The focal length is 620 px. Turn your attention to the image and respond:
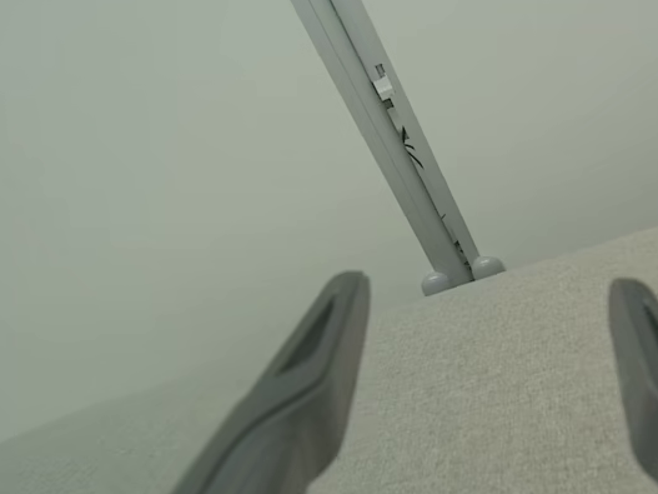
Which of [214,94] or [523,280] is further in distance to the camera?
[214,94]

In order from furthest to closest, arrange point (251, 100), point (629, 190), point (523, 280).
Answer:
point (251, 100), point (629, 190), point (523, 280)

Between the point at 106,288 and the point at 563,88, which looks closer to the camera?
the point at 563,88

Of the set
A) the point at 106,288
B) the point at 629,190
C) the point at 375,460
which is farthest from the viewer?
the point at 106,288

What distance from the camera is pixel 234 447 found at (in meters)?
0.077

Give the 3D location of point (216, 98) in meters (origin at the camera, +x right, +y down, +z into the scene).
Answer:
(-0.119, -0.164, 0.730)

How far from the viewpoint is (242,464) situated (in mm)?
74

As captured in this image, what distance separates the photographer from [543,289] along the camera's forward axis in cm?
38.1

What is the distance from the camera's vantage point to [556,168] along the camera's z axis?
644 millimetres

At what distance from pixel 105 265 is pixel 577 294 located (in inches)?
27.55

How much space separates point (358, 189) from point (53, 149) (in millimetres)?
371

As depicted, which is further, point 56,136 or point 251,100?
point 56,136

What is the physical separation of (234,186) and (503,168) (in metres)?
0.322

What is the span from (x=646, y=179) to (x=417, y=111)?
26.4 cm

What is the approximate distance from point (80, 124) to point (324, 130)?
289mm

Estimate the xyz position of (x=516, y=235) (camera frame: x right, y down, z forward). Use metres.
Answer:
(0.218, -0.015, 0.701)

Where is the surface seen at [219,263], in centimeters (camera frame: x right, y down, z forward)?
(-13.6, 2.1, 84.5)

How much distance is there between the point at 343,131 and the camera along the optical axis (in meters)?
0.703

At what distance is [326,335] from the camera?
9.3cm

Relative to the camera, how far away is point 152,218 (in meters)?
0.838

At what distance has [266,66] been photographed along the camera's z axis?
694 mm

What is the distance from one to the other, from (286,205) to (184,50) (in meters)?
0.198

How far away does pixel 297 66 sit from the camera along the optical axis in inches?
26.91
